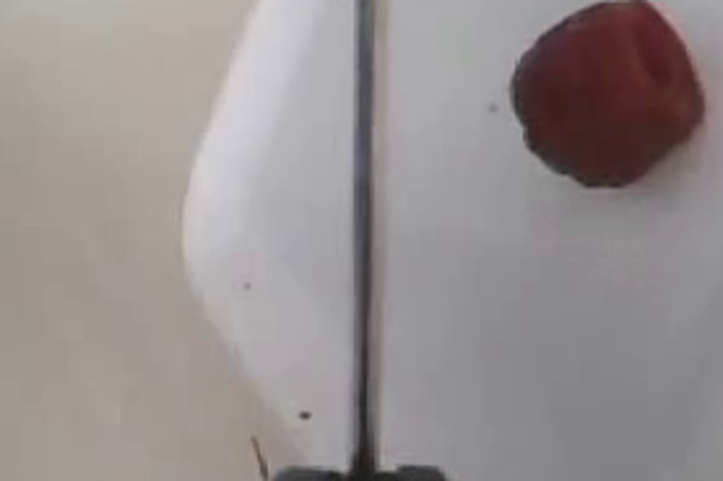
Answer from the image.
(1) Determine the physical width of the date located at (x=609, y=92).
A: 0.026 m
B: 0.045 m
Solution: A
